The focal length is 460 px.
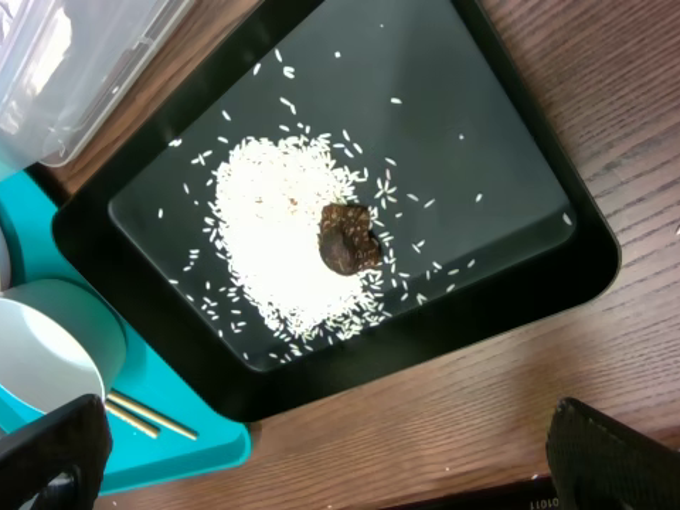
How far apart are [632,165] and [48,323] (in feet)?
1.401

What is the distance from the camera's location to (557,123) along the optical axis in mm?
217

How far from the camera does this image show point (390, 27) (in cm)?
21.1

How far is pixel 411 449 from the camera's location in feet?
1.168

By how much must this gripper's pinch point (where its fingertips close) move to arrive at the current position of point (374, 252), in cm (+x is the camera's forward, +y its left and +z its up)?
(17.1, -2.3, 3.6)

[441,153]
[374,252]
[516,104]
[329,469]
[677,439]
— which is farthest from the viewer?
[329,469]

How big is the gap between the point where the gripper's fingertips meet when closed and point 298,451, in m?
0.331

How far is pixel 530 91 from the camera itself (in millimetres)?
207

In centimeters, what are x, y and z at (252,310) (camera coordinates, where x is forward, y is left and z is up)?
(32.2, 6.1, -3.9)

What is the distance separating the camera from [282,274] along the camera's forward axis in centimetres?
29.7

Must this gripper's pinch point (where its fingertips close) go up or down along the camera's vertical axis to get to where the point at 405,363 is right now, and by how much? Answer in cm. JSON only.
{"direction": "down", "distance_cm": 2.9}

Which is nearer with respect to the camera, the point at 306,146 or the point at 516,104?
the point at 516,104

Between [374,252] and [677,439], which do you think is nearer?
[374,252]

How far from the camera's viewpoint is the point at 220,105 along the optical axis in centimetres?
25.1

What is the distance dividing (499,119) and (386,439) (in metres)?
0.253

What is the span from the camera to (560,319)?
26.8 cm

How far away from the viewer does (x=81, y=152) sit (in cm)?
29.2

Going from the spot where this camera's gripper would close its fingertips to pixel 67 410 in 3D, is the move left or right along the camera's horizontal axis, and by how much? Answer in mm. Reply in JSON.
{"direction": "left", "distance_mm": 46}

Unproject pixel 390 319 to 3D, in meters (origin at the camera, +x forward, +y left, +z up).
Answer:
(0.295, -0.032, -0.041)

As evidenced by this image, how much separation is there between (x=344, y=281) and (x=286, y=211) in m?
0.057

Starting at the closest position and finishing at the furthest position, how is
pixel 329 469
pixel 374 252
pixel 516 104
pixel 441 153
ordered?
1. pixel 516 104
2. pixel 441 153
3. pixel 374 252
4. pixel 329 469

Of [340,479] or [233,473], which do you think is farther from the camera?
[233,473]

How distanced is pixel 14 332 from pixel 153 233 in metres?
0.174

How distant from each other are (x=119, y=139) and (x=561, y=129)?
0.821 feet

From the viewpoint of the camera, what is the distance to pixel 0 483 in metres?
0.064

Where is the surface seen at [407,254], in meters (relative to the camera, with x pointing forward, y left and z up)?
(0.268, -0.039, 0.000)

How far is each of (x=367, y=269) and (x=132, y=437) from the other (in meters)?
0.327
